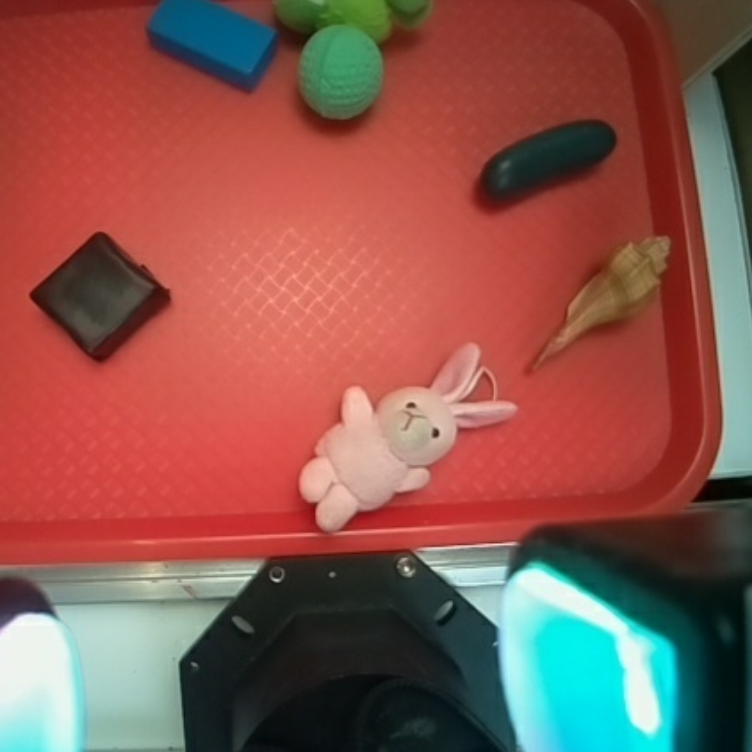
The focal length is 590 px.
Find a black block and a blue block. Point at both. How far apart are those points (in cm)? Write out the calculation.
Black block: at (98, 293), depth ~ 26.0 cm
Blue block: at (212, 36), depth ~ 28.1 cm
Offset across the image ~ 14.0 cm
Depth offset = 28.1 - 26.0 = 2.1 cm
Straight-line distance = sqrt(offset across the image**2 + depth offset**2) = sqrt(14.0**2 + 2.1**2) = 14.2 cm
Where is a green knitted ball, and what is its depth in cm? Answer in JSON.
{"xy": [339, 70], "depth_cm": 25.7}
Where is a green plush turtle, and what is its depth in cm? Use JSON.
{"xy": [350, 2], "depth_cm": 26.2}
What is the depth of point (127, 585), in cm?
27.4
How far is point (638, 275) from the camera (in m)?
0.254
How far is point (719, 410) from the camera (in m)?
0.268
